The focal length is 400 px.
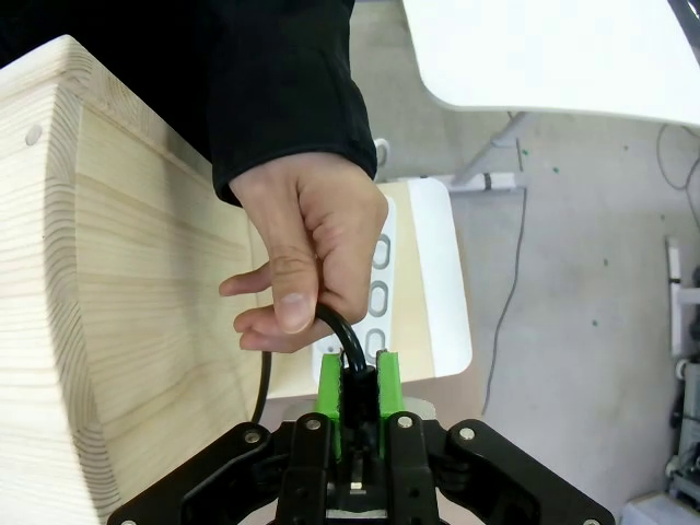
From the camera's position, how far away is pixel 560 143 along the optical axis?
1.378 meters

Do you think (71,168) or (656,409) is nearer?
(71,168)

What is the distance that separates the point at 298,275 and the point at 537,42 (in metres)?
0.543

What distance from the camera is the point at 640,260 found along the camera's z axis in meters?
1.357

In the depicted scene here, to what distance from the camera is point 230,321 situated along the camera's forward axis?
29.0cm

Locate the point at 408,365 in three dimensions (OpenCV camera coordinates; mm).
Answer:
(57, 94, 381)

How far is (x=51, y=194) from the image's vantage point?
0.334 feet

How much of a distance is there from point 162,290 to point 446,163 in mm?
1323

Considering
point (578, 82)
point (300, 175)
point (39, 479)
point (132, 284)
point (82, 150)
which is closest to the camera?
point (39, 479)

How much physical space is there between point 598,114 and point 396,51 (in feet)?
3.685

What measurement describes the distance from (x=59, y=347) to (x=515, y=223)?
1.453 metres

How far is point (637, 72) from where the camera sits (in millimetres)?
471

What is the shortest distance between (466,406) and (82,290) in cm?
41.7

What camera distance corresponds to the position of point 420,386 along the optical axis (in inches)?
16.99

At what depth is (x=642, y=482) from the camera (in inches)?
51.50

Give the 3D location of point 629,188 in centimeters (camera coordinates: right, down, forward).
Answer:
(118.8, -34.9, 137.2)

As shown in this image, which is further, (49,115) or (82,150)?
(82,150)

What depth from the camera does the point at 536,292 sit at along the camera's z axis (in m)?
1.346

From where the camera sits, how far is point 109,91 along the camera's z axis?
0.133 m

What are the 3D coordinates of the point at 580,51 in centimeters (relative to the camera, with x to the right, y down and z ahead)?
(35.3, -33.6, 47.1)

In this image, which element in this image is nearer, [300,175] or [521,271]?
[300,175]

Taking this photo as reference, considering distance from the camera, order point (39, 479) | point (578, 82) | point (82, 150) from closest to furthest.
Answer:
point (39, 479) < point (82, 150) < point (578, 82)

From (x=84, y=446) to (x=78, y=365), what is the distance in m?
0.027
